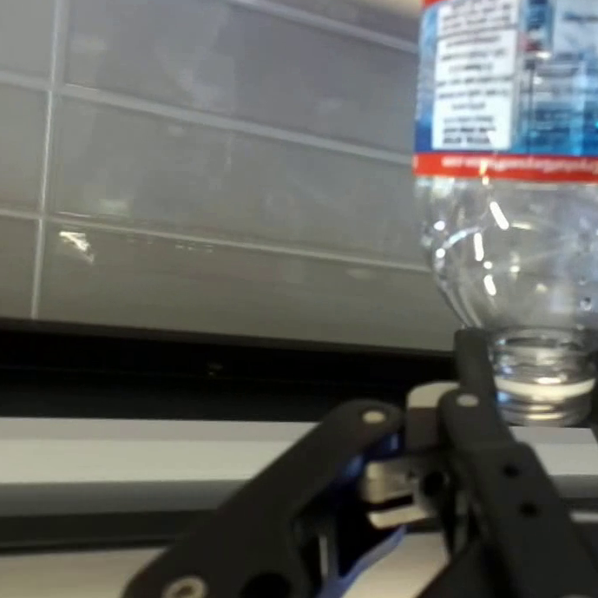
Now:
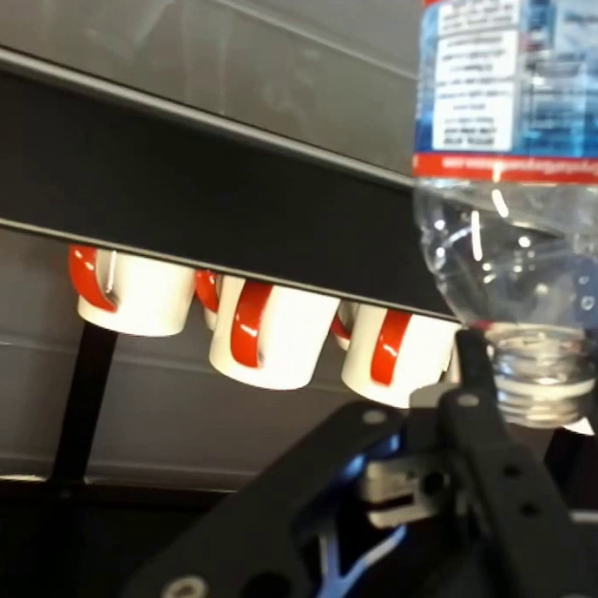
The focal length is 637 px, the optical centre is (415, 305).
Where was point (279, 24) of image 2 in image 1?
[302, 255]
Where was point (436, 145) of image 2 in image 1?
moved
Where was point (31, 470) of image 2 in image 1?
out of view
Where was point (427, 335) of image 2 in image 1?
hidden
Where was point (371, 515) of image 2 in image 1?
on the gripper
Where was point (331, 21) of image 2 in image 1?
[346, 242]
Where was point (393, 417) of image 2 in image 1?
on the gripper
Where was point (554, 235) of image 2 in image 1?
moved
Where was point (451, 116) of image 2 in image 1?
moved
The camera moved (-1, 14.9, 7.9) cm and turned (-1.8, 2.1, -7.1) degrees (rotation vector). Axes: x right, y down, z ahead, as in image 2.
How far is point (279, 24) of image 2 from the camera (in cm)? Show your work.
In image 1: (302, 255)
Lens distortion: small
Without the rotation = (302, 255) rotated by (1.8, -2.1, 7.1) degrees = (286, 219)
Disparity in y = 219 - 24 = 195 px
Pixels from centre = 219 - 305 = -86 px
Depth = (focal length * move down - pixels from centre * move ahead) / disparity = (637 * 14.9 - (-86) * 7.9) / 195 = (9491.3 - (-679.4)) / 195 = 10170.7 / 195 = 52.2 cm
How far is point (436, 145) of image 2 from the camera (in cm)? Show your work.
In image 1: it moved, so can't triangulate
Estimated depth ≈ 14.5 cm
